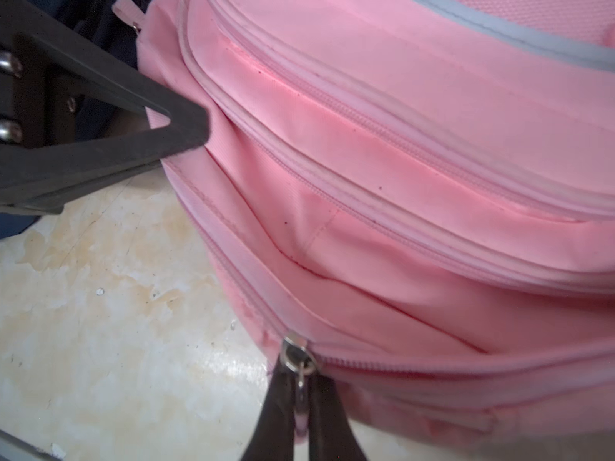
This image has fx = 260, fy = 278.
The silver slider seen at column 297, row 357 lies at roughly 0.09m from the camera.
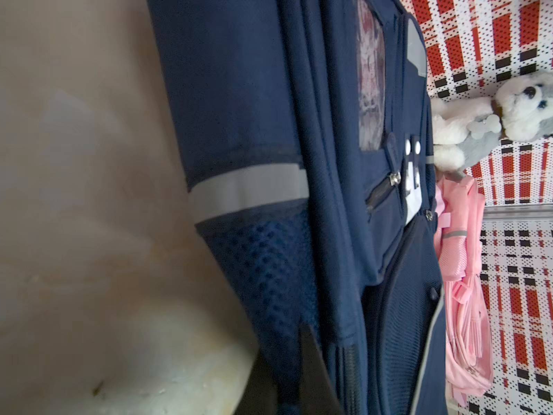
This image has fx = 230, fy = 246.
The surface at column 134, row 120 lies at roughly 0.10m from the camera.
